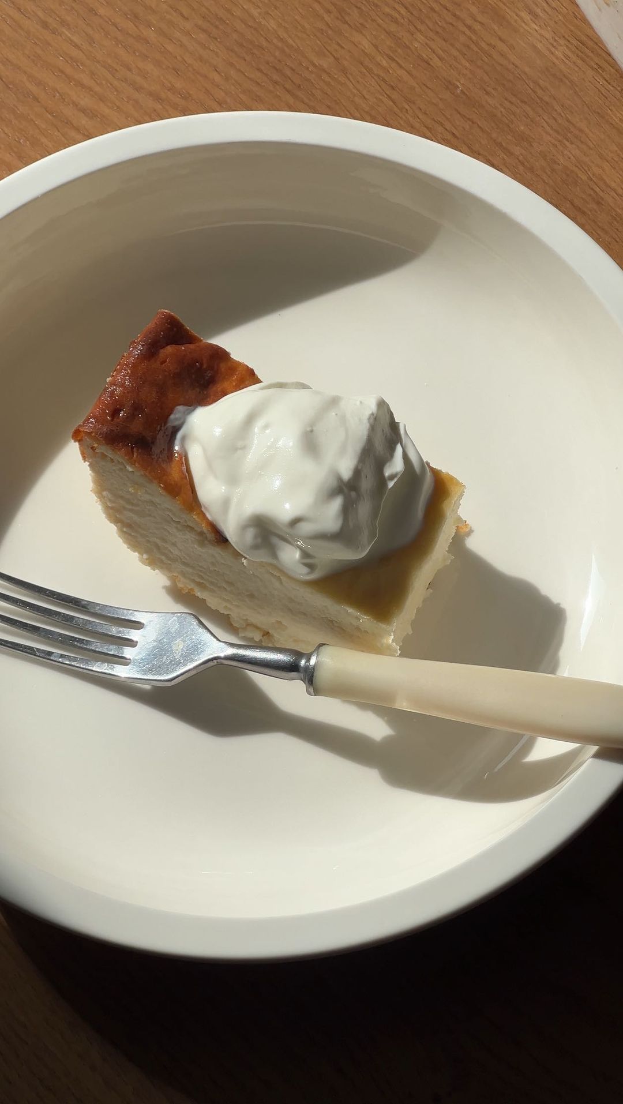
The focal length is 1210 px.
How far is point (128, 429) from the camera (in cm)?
29.4
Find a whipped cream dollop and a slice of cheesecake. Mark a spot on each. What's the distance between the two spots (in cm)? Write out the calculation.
Whipped cream dollop: at (304, 476), depth ≈ 27.5 cm
Slice of cheesecake: at (199, 545), depth ≈ 30.7 cm
Offset in the image plane ≈ 3.1 cm
Depth offset = 30.7 − 27.5 = 3.2 cm
Total distance = √(offset in the image plane² + depth offset²) = √(3.1² + 3.2²) = 4.5 cm
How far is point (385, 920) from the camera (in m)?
0.259
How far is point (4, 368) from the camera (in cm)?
33.1
